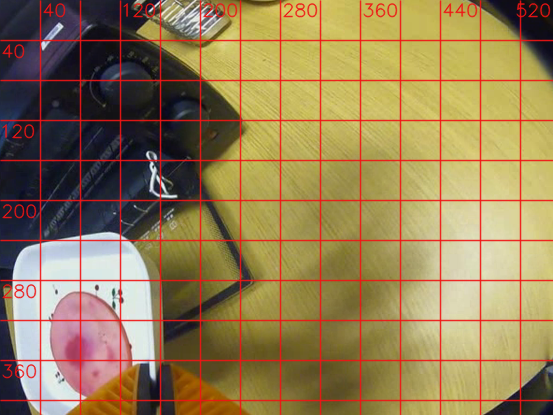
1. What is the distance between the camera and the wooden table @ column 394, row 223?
~9.3 in
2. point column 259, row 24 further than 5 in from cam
Yes
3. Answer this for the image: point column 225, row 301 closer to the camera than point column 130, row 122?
No
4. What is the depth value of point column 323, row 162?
~10.7 in
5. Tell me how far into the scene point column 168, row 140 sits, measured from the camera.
~9.7 in
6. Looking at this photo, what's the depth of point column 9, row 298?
~17.3 in
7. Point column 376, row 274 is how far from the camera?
~9.1 in
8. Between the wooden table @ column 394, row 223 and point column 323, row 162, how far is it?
~3.4 in
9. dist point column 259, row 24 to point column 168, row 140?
~9.9 in
